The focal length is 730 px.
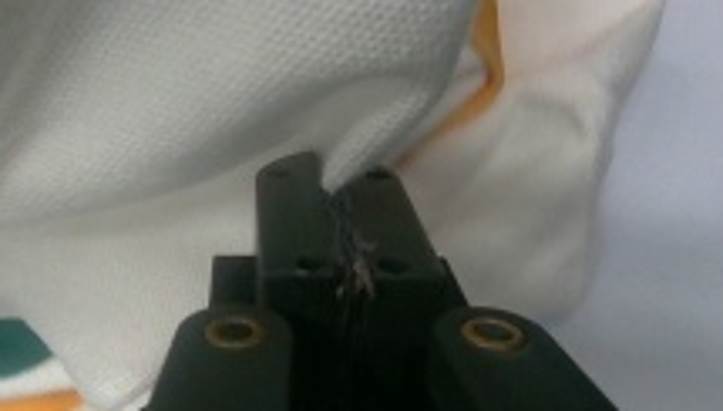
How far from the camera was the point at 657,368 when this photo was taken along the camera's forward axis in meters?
0.157

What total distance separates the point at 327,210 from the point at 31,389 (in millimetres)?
101

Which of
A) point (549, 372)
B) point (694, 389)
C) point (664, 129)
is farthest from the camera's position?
point (664, 129)

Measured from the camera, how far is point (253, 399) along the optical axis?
0.064 metres

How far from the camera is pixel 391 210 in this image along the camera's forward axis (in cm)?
9.6

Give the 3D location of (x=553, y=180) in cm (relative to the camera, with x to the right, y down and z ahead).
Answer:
(3.8, -0.5, 15.5)

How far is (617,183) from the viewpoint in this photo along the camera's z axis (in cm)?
17.5

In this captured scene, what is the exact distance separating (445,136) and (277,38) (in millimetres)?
74

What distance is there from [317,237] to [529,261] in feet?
0.262

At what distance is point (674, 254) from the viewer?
166mm

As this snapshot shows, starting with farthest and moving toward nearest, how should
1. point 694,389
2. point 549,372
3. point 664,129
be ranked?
point 664,129 > point 694,389 > point 549,372

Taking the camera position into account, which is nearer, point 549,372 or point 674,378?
point 549,372

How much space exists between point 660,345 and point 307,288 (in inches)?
4.08

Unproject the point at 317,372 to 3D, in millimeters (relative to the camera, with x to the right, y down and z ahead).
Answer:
(-5, 19, 83)

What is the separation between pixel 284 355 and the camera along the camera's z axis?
0.230 ft

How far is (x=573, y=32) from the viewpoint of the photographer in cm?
17.6

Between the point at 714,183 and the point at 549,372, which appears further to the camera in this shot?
the point at 714,183

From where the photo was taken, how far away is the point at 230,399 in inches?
2.49

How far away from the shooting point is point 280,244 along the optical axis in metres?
0.085

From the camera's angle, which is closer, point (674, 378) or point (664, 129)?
point (674, 378)

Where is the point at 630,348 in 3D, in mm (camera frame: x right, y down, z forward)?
(53, 29, 159)
